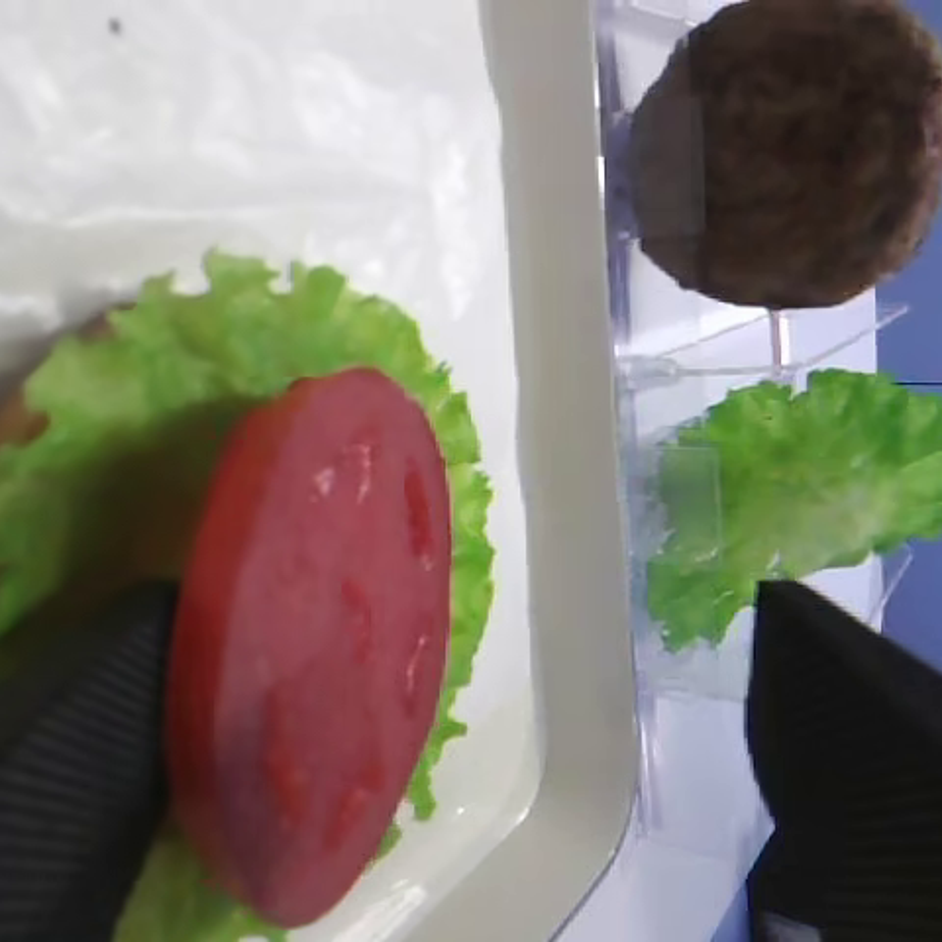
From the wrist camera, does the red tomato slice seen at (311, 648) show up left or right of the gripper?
The red tomato slice seen at (311, 648)? left.

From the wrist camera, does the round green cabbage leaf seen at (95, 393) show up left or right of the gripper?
The round green cabbage leaf seen at (95, 393)? left.

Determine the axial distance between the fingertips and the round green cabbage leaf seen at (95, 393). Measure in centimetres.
It's 1.8 centimetres.

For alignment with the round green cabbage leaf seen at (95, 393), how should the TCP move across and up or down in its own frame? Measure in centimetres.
You'd move 5.0 centimetres left and 2.8 centimetres up.

